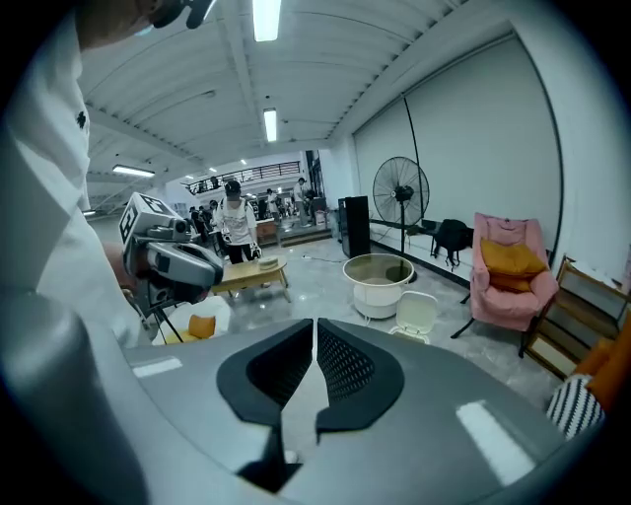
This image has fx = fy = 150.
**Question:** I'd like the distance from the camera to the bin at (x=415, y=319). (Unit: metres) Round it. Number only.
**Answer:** 0.6

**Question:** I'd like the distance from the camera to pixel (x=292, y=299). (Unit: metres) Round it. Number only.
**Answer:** 1.7

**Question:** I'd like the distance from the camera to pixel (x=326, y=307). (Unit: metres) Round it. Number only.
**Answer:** 1.5

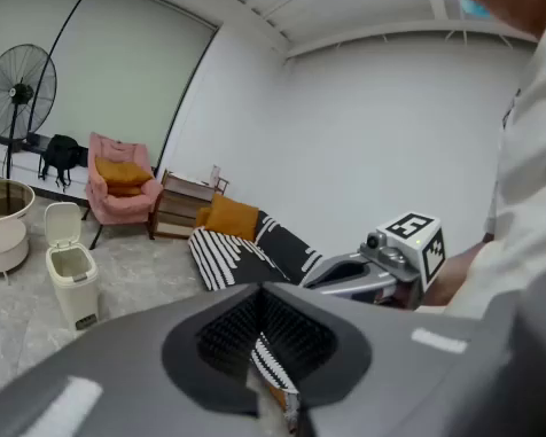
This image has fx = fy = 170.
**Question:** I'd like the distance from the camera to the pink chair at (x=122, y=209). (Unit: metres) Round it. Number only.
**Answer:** 1.1

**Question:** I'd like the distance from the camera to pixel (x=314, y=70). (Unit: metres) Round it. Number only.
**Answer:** 1.7

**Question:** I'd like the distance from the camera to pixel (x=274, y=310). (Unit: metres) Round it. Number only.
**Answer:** 0.1

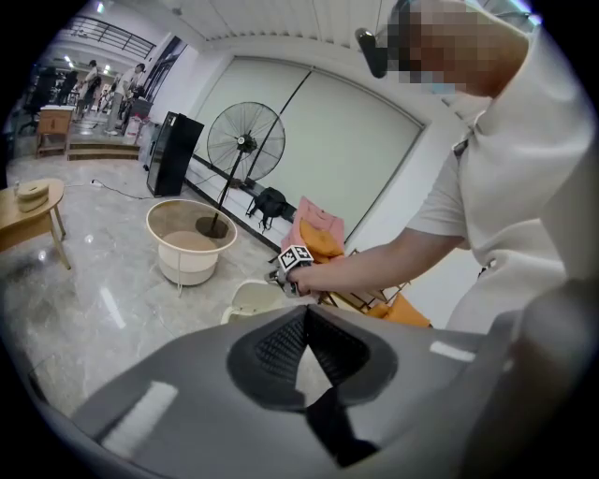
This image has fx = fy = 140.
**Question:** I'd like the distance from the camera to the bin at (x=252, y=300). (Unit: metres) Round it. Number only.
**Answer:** 0.6

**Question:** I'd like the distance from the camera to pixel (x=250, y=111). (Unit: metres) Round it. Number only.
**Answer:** 1.0

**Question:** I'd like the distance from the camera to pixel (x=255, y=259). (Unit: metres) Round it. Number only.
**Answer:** 1.6

